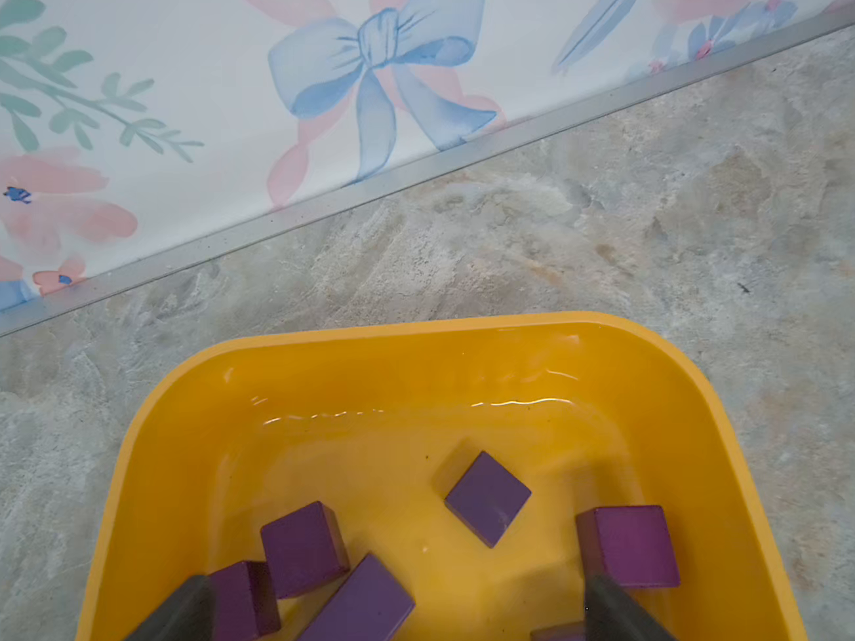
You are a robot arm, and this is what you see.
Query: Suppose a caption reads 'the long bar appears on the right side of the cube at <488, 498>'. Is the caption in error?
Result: Yes.
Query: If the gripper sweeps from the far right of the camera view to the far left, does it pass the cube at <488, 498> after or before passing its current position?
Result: Before.
